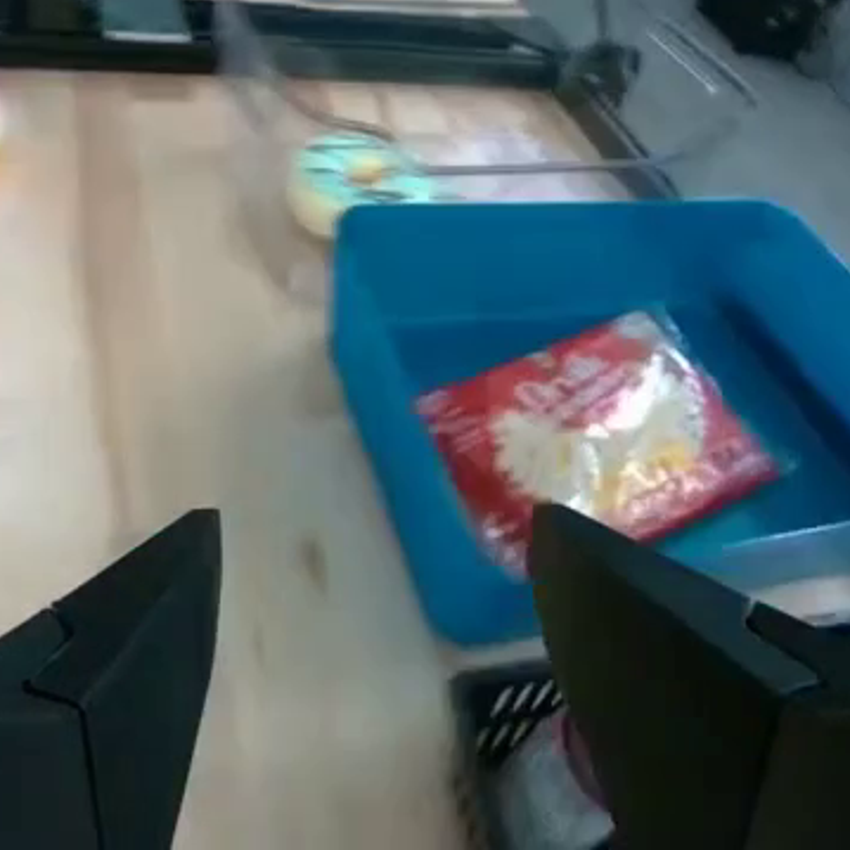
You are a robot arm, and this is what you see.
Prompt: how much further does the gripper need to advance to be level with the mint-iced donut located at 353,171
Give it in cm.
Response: 33.3 cm

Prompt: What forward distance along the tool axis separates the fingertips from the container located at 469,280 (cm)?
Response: 28.6 cm

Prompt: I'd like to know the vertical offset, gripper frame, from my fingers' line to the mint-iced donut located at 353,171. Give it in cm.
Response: 3.5 cm up

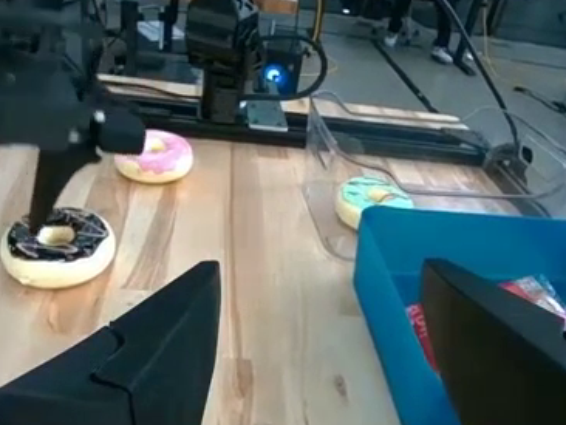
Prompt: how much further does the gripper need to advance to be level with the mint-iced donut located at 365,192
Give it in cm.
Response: 38.3 cm

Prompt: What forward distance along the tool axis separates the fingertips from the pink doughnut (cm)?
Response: 40.1 cm

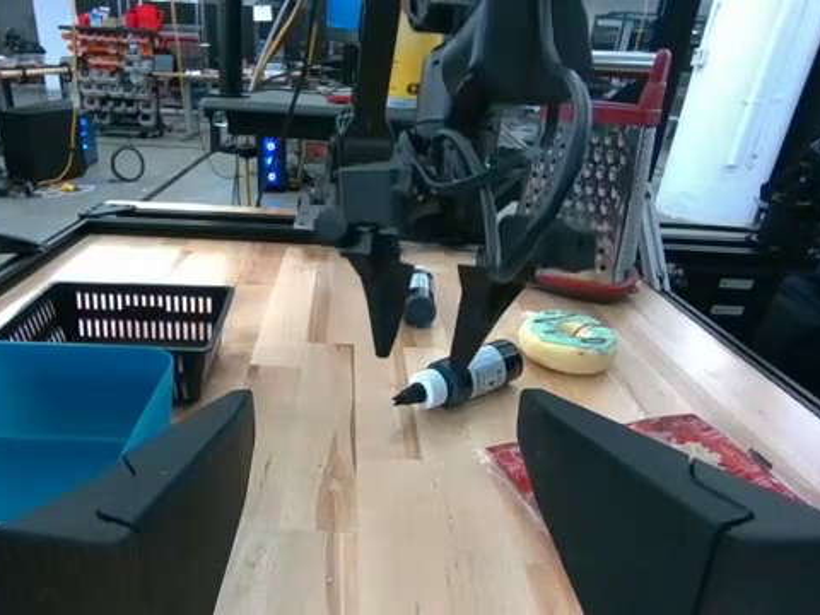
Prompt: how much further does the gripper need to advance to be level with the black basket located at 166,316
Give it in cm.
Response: 34.4 cm

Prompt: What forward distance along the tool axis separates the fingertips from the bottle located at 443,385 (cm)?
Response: 26.0 cm

